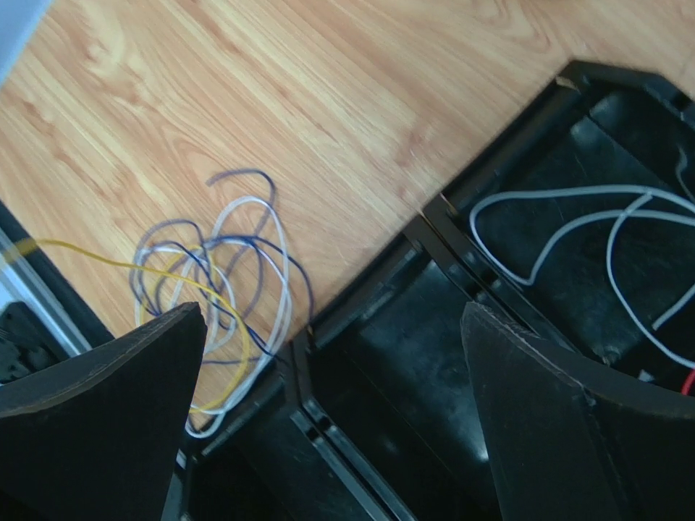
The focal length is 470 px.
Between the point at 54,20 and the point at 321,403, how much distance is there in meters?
0.40

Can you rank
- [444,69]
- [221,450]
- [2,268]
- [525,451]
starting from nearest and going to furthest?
[525,451], [444,69], [221,450], [2,268]

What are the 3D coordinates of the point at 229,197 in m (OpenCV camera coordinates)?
(-0.091, -0.049, 0.357)

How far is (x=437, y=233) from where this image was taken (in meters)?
0.26

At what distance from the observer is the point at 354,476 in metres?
0.26

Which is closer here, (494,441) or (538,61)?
(494,441)

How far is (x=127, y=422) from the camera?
94mm

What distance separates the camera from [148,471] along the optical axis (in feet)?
0.34

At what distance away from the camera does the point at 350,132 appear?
0.33 metres

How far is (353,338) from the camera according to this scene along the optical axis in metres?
0.33

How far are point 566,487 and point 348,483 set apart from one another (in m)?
0.20

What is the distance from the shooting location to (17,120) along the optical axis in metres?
0.41

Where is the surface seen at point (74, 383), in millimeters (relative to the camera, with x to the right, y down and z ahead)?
(-49, 22, 82)

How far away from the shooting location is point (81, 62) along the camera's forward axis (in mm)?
386

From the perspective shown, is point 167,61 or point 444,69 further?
point 167,61

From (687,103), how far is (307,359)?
233 millimetres

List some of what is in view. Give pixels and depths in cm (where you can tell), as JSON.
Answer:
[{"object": "black tray", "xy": [506, 140], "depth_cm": 27.3}, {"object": "yellow cable", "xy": [20, 249]}]

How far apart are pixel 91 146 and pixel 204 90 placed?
0.12 meters
